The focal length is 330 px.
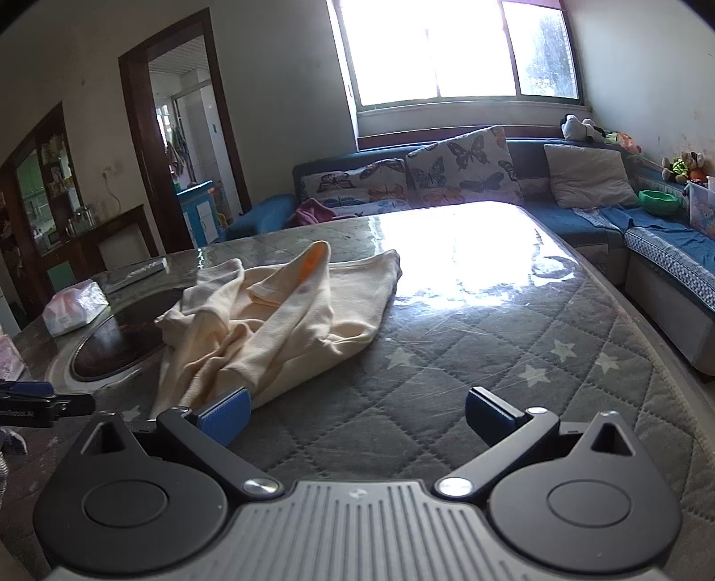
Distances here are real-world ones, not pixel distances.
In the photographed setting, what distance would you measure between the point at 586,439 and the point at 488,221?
48.0 centimetres

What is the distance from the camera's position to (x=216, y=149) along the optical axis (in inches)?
143.99

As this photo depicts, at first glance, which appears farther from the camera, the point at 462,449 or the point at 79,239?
the point at 79,239

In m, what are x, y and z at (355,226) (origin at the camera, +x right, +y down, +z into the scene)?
(-0.003, -0.145, 0.569)

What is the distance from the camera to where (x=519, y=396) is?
0.626 ft

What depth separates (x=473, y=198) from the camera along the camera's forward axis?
1.641 m

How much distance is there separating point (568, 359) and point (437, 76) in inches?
108.57

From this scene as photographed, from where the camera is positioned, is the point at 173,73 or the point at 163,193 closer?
the point at 163,193

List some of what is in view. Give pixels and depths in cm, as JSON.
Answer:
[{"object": "table", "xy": [514, 340], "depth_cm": 23.8}]

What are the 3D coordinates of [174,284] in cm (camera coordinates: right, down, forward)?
(-31.8, -4.4, 51.5)

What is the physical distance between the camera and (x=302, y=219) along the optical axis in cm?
154.2

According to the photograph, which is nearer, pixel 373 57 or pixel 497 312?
pixel 497 312

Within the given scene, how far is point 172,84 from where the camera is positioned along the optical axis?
292.2cm

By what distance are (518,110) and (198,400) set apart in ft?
9.403

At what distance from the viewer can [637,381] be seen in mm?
168

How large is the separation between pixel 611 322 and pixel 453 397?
0.165 metres

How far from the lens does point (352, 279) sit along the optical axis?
0.371 metres

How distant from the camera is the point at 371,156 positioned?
177.4 cm
